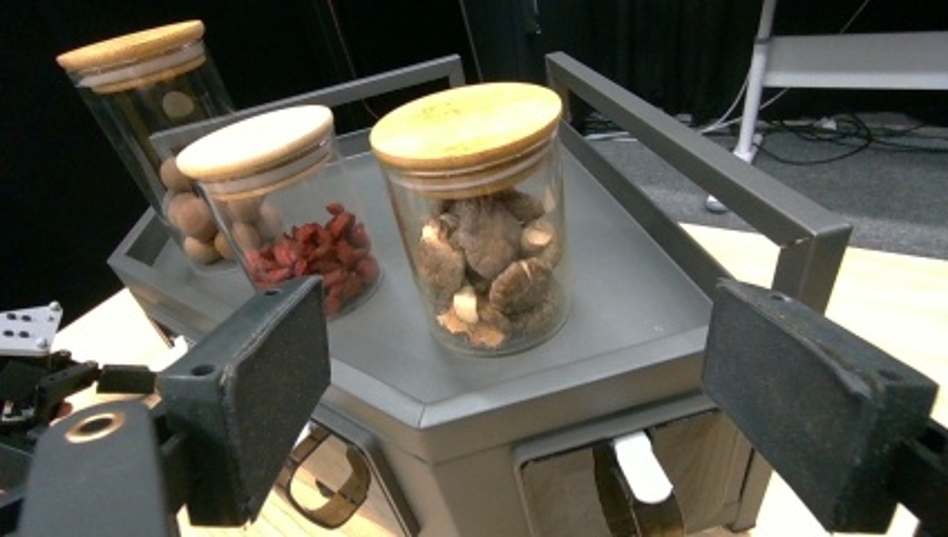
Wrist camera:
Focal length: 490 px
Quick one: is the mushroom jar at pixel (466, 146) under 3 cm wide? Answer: No.
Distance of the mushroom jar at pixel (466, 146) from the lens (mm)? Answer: 147 mm.
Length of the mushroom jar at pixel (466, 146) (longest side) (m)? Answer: 0.106 m.
